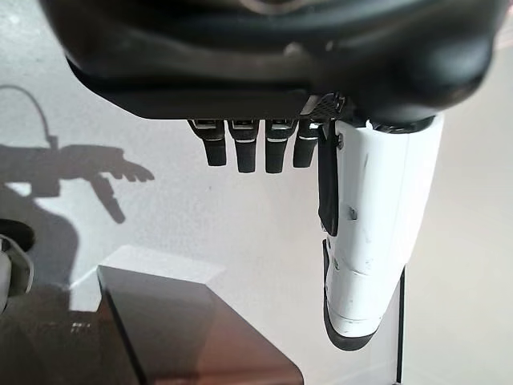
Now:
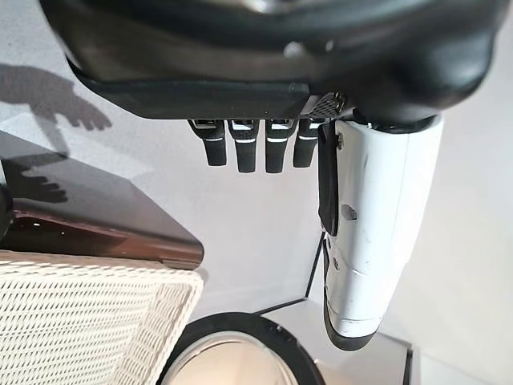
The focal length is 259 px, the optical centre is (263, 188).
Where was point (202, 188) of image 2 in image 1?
[270, 277]
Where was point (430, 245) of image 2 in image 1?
out of view
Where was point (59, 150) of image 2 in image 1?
[148, 270]
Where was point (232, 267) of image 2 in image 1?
[310, 359]
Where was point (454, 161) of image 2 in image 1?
out of view
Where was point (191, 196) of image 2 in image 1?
[260, 288]
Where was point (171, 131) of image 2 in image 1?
[238, 228]
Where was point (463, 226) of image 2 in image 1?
out of view
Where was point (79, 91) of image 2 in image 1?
[163, 213]
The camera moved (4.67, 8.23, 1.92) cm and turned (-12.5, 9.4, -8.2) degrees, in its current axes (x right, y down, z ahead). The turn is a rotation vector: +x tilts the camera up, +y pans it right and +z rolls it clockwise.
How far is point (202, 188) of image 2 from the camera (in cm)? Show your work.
In image 1: (270, 277)
Lens distortion: small
Corrected for the turn = (270, 277) rotated by (12.5, -9.4, 8.2) degrees = (220, 215)
Disparity in y = 215 - 188 = 27 px
Pixels from centre = 215 - 188 = 27 px
Depth = (focal length * move down - pixels from centre * move ahead) / disparity = (259 * 8.23 - 27 * 1.92) / 27 = (2131.57 - 51.84) / 27 = 2079.73 / 27 = 77.0 cm
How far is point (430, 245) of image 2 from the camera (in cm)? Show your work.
In image 1: out of view, so can't triangulate
Depth by eye: about 101.2 cm
